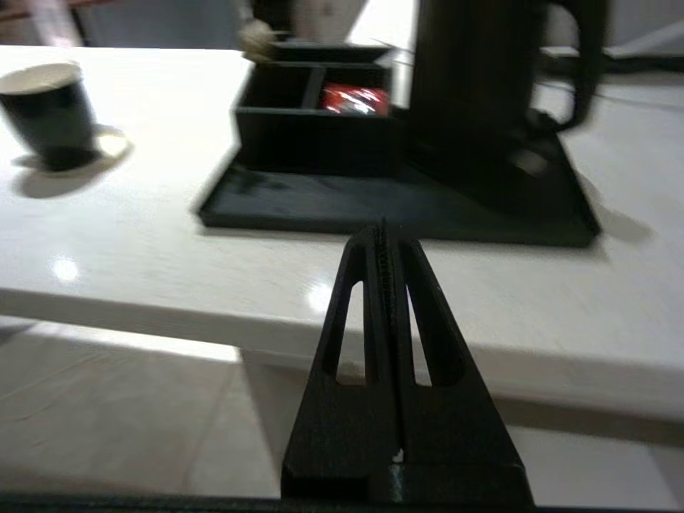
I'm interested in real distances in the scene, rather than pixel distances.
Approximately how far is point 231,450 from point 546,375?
97.0 centimetres

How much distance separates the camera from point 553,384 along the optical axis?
309 mm

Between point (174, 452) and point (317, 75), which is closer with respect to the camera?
point (317, 75)

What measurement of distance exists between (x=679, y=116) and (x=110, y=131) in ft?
2.198

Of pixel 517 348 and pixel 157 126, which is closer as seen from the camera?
pixel 517 348

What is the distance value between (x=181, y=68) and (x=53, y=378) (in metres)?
1.002

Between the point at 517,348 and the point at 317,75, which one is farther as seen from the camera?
the point at 317,75

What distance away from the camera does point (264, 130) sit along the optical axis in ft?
1.482

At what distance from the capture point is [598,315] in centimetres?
30.8

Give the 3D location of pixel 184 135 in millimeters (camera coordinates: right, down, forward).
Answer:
(-183, -142, 530)

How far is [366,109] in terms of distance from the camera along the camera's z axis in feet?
1.529

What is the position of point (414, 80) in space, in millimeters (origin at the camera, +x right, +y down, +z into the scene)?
(66, -163, 419)

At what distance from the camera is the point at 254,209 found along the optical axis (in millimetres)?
412

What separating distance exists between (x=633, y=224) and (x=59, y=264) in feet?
1.547

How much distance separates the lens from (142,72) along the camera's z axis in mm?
697

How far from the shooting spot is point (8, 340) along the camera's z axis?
134.8 cm

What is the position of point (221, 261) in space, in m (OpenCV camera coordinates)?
(-0.093, 0.003, 0.355)

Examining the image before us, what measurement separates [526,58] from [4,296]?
1.503ft

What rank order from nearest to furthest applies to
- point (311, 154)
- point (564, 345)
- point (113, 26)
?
point (564, 345) < point (311, 154) < point (113, 26)

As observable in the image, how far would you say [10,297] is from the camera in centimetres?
35.3

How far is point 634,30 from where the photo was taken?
624 mm

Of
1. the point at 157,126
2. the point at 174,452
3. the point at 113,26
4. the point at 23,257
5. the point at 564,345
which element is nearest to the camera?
the point at 564,345

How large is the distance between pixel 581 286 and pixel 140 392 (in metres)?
1.188
